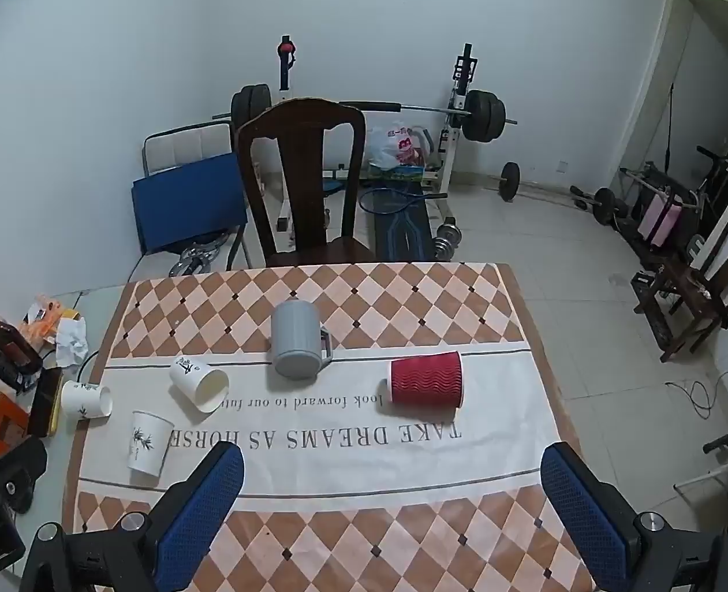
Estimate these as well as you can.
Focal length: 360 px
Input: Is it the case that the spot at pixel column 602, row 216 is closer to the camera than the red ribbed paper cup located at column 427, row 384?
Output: No.
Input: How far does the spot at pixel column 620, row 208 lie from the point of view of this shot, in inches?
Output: 89.8 inches.
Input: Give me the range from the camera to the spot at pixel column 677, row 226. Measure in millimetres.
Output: 1801 millimetres.
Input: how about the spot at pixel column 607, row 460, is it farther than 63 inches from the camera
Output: No.
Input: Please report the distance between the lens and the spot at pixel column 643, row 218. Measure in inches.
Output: 79.5 inches.
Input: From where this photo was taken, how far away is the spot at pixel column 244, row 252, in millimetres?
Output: 1327 millimetres.
